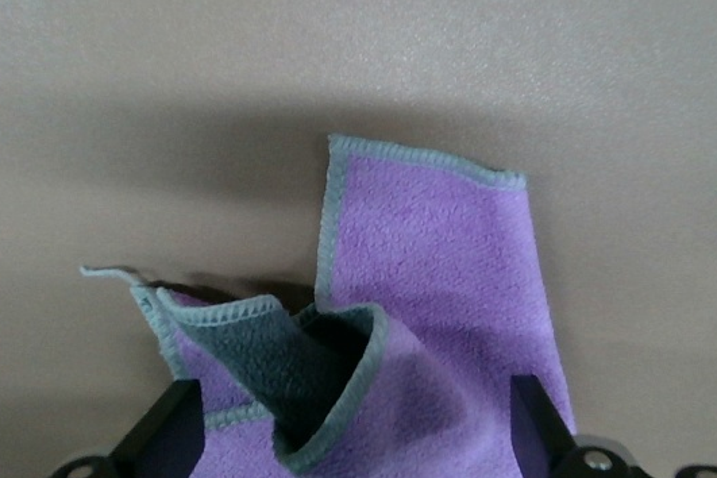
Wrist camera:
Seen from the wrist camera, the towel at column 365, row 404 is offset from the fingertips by 0.3 cm to the right.
